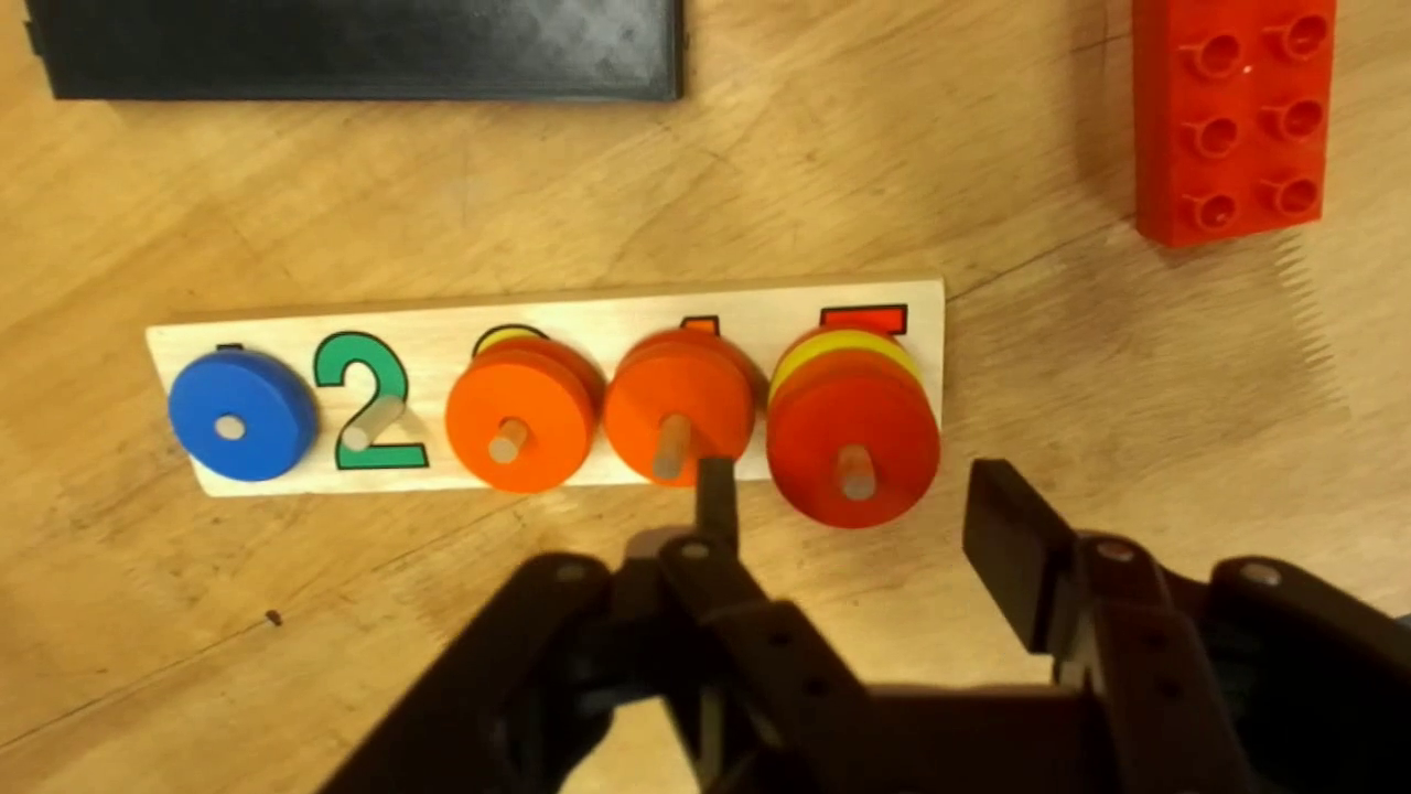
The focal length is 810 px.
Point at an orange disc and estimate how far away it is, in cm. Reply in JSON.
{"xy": [516, 384], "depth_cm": 19.2}
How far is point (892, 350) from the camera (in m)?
0.188
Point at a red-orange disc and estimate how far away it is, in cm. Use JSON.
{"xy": [684, 378], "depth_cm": 18.9}
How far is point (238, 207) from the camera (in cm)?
21.2
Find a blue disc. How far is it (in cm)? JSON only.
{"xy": [243, 409], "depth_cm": 21.1}
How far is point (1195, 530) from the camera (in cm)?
22.5
